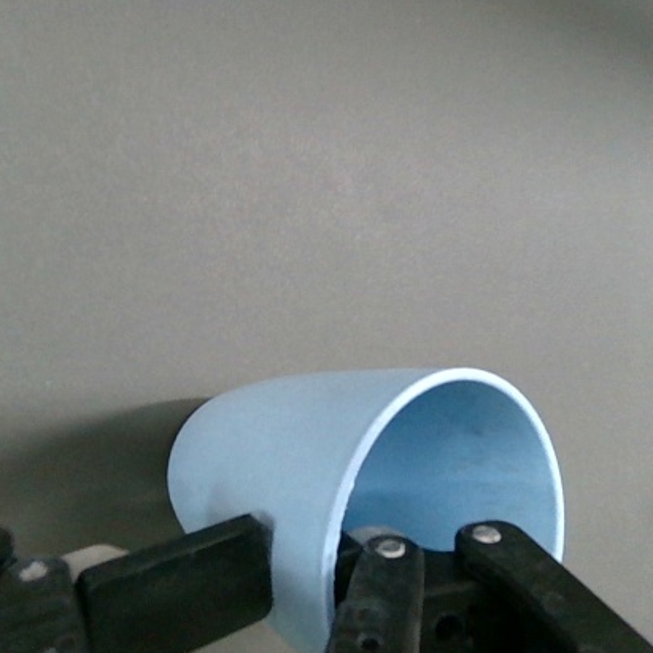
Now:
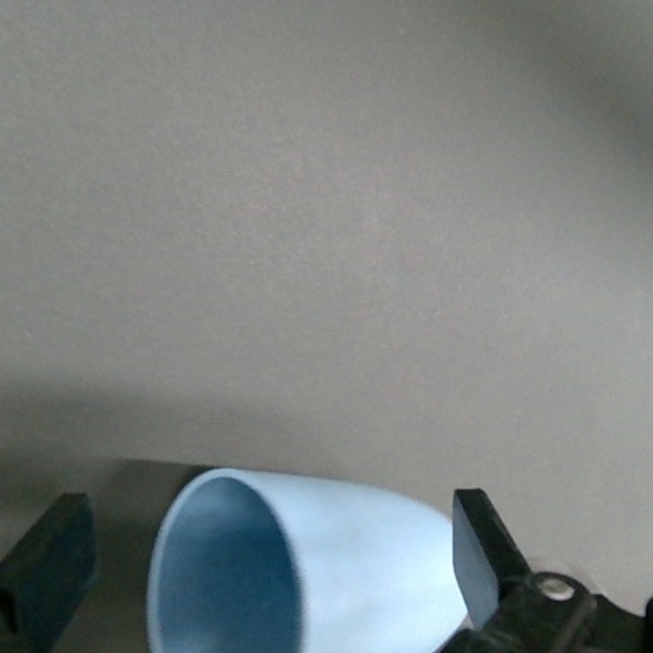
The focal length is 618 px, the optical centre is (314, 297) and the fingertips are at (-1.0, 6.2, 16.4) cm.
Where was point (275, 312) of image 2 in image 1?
[275, 296]
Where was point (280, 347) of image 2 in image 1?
[290, 328]
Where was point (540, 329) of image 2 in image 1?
[544, 238]
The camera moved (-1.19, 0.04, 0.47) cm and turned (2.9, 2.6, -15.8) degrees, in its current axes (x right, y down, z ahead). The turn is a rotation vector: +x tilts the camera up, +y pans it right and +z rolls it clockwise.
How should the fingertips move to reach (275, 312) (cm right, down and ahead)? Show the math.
Match in image 1: (275, 296)
Lens distortion: small
Without the rotation = (275, 296) rotated by (-2.9, -2.6, 15.8) degrees = (245, 312)
Parallax in x = 245 - 275 = -30 px
Pixels from centre = 245 - 314 = -69 px
Depth = (focal length × move right - pixels from centre × move ahead) / parallax = (618 × (-1.19) - (-69) × 0.47) / (-30) = (-735.42 - (-32.43)) / (-30) = -702.99 / (-30) = 23.4 cm
Right of the camera = (x - centre x) × depth / focal length = (275 - 314) × 23.4 / 618 = -1.5 cm
Down from the camera = (y - centre y) × depth / focal length = (312 - 297) × 23.4 / 618 = 0.6 cm
Offset = (right, down, depth) - fingertips = (-1.5, 0.6, 23.4) - (-1.0, 6.2, 16.4) = (-0.5, -5.6, 7.0) cm
Would closing now pinch that exact spot? no
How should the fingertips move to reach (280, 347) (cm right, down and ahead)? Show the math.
Match in image 1: (290, 328)
Lens distortion: small
Without the rotation = (290, 328) rotated by (-2.9, -2.6, 15.8) degrees = (250, 348)
Parallax in x = 250 - 280 = -30 px
Pixels from centre = 250 - 314 = -64 px
Depth = (focal length × move right - pixels from centre × move ahead) / parallax = (618 × (-1.19) - (-64) × 0.47) / (-30) = (-735.42 - (-30.08)) / (-30) = -705.34 / (-30) = 23.5 cm
Right of the camera = (x - centre x) × depth / focal length = (280 - 314) × 23.5 / 618 = -1.3 cm
Down from the camera = (y - centre y) × depth / focal length = (347 - 297) × 23.5 / 618 = 1.9 cm
Offset = (right, down, depth) - fingertips = (-1.3, 1.9, 23.5) - (-1.0, 6.2, 16.4) = (-0.3, -4.3, 7.1) cm
Would closing now pinch that exact spot? no
